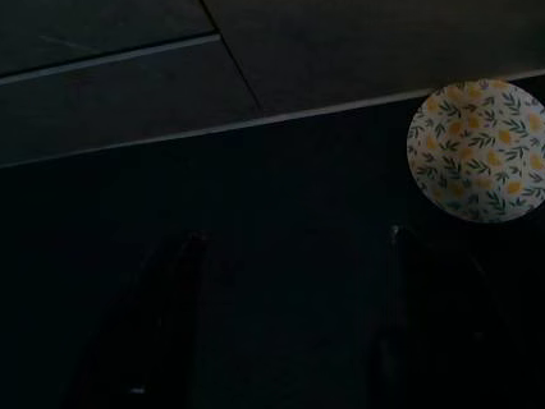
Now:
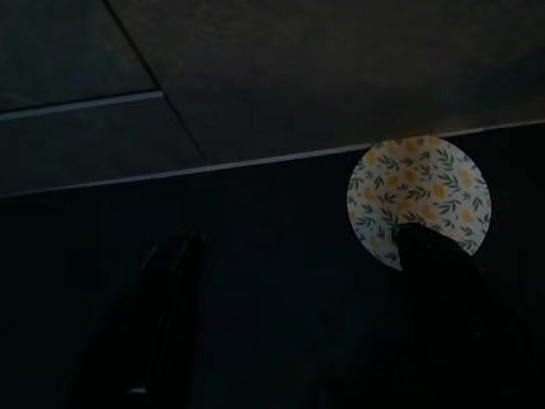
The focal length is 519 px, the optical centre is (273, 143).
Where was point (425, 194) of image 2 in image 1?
[490, 141]
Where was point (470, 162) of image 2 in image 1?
[539, 106]
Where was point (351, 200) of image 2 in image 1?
[411, 149]
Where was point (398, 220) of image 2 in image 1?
[461, 168]
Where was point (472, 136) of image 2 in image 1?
[541, 78]
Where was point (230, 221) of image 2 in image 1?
[288, 174]
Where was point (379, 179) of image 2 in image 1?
[440, 127]
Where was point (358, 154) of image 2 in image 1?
[418, 101]
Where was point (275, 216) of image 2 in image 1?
[333, 168]
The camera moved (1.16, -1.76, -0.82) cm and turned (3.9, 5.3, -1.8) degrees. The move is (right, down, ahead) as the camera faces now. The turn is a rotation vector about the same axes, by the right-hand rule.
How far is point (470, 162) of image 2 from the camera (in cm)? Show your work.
Same point in image 1: (539, 106)
Lens distortion: small
Without the rotation = (539, 106) rotated by (-3.9, -5.3, 1.8) degrees = (481, 149)
Shift in y = 149 - 162 = -13 px
Pixels from centre = 149 - 143 = 6 px
Depth = (focal length * move down - pixels from centre * move ahead) / shift = (519 * (-1.76) - 6 * (-0.82)) / (-13) = (-913.44 - (-4.92)) / (-13) = -908.52 / (-13) = 69.9 cm
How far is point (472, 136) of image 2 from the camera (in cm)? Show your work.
Same point in image 1: (541, 78)
Lens distortion: small
Without the rotation = (541, 78) rotated by (-3.9, -5.3, 1.8) degrees = (483, 123)
Shift in y = 123 - 136 = -13 px
Pixels from centre = 123 - 143 = -20 px
Depth = (focal length * move down - pixels from centre * move ahead) / shift = (519 * (-1.76) - (-20) * (-0.82)) / (-13) = (-913.44 - 16.4) / (-13) = -929.84 / (-13) = 71.5 cm
